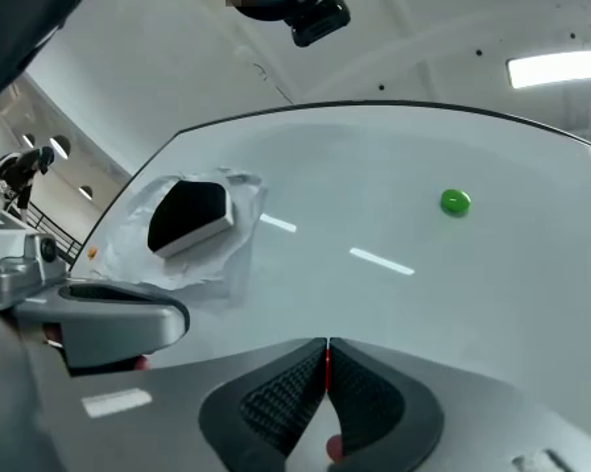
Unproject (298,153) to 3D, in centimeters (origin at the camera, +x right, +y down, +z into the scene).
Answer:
(0.3, -12.5, 28.9)

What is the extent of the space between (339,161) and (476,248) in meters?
0.192

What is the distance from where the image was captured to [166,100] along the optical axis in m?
2.215

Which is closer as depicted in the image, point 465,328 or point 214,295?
point 465,328

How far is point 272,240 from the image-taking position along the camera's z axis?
0.207 meters

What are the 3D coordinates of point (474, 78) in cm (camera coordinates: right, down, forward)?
(171.6, -163.9, 118.8)

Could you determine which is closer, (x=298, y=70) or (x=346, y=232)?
(x=346, y=232)

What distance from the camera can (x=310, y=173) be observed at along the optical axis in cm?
25.2

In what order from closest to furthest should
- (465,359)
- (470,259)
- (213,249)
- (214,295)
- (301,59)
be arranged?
(465,359) → (470,259) → (214,295) → (213,249) → (301,59)

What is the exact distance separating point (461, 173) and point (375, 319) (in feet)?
0.659

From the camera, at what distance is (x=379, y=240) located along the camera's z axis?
169mm

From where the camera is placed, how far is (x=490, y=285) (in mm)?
112

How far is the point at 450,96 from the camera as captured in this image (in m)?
1.474

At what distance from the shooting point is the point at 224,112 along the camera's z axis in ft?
7.897

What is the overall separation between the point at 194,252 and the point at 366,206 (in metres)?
0.205

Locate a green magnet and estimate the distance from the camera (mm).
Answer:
[454,203], 157 mm

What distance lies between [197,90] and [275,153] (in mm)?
2895

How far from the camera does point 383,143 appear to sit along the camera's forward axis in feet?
0.820
